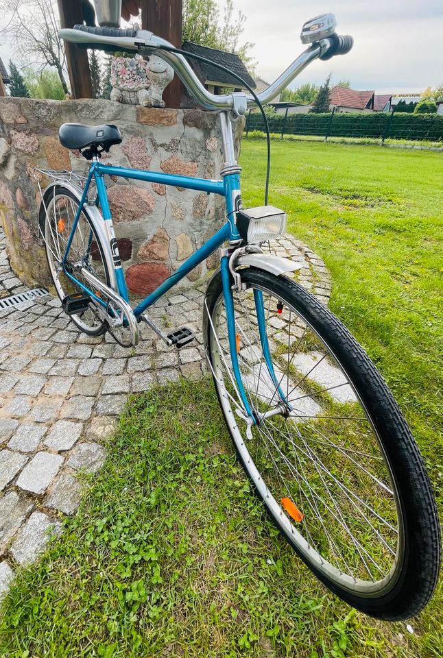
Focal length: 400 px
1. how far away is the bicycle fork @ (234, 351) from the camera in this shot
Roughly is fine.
88 cm
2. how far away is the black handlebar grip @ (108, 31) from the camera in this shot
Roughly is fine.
70 cm
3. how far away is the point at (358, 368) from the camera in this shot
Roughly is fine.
60 cm
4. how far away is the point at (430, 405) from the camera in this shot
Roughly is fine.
112 cm
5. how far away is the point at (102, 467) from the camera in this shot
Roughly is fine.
94 cm
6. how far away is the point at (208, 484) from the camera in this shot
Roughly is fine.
92 cm
